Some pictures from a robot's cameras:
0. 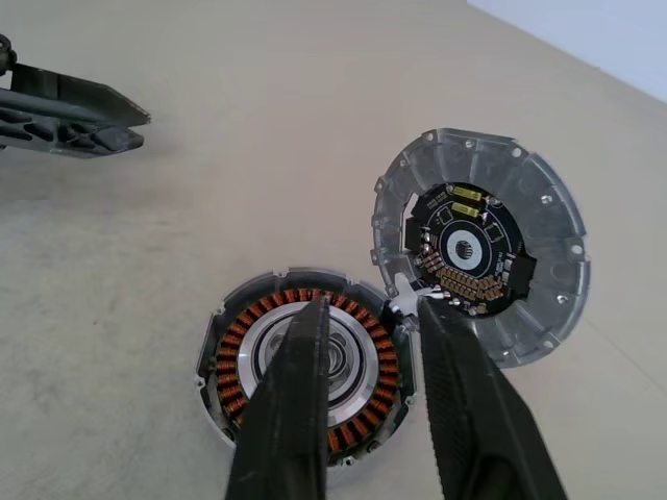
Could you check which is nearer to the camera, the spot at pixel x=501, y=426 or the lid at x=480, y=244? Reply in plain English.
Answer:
The spot at pixel x=501, y=426.
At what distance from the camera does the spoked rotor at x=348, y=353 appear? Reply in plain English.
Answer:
That's 163 mm.
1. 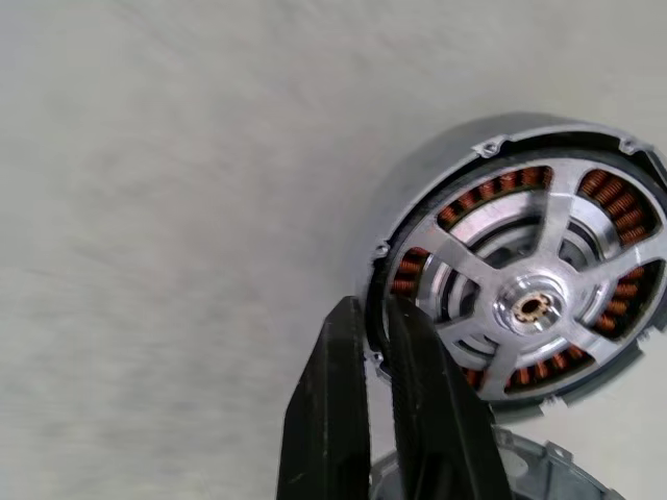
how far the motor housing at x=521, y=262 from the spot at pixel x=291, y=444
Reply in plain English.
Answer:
Straight line: 66 mm.
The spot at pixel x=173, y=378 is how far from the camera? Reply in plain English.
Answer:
Roughly 136 mm.
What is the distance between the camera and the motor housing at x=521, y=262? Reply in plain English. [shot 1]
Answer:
About 96 mm.
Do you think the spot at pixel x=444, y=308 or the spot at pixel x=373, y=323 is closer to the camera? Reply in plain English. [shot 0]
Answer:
The spot at pixel x=444, y=308 is nearer.
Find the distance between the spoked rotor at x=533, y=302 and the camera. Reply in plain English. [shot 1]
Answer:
100 mm, roughly.
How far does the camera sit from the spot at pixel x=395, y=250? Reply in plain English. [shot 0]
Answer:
Its depth is about 172 mm.
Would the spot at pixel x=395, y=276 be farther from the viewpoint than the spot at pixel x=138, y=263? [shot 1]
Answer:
nope
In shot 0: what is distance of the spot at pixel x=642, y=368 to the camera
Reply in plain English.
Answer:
Looks like 216 mm.
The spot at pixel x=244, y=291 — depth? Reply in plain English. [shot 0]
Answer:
175 mm, roughly.
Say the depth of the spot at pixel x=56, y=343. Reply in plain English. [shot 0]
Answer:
Maybe 184 mm.
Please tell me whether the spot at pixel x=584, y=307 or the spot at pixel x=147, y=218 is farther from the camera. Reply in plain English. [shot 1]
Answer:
The spot at pixel x=147, y=218 is more distant.
